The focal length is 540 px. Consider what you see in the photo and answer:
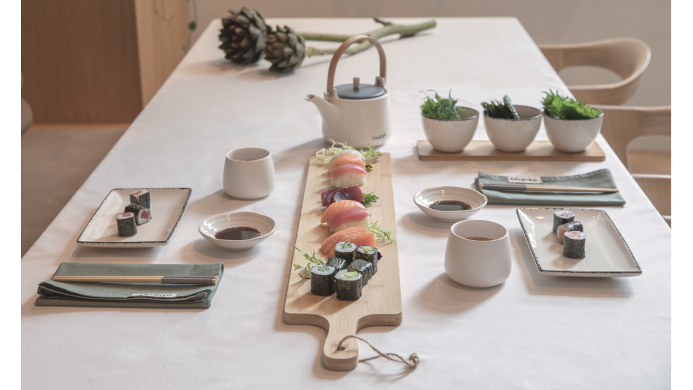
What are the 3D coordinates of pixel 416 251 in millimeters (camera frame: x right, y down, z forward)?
(130, 105, 999)

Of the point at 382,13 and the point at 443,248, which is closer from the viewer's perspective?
the point at 443,248

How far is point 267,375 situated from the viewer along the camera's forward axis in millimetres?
708

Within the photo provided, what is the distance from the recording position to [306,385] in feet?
2.27

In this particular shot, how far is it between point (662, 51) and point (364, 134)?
3324 millimetres

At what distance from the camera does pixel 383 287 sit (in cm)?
86

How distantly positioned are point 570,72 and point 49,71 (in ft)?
11.5

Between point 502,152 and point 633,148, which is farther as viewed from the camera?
point 633,148

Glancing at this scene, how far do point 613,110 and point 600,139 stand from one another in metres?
0.50

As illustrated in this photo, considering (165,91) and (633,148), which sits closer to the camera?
(165,91)

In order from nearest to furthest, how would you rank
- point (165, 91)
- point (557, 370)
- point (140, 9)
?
point (557, 370), point (165, 91), point (140, 9)

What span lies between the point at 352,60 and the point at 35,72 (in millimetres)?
2144

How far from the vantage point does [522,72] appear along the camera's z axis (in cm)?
209

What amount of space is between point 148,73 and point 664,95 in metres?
3.57

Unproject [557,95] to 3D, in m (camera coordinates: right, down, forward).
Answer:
(0.55, -0.26, 1.41)

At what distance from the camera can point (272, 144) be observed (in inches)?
60.4

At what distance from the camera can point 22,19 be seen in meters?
3.13

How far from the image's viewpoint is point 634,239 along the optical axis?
102 cm

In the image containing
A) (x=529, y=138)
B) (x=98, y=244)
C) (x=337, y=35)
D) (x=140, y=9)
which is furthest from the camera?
(x=140, y=9)

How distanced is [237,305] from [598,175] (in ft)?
2.93

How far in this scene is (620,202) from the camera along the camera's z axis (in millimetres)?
1149

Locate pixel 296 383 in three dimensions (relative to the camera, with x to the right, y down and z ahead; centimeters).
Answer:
(-6, 24, 69)

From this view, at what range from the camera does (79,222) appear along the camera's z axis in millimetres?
1110
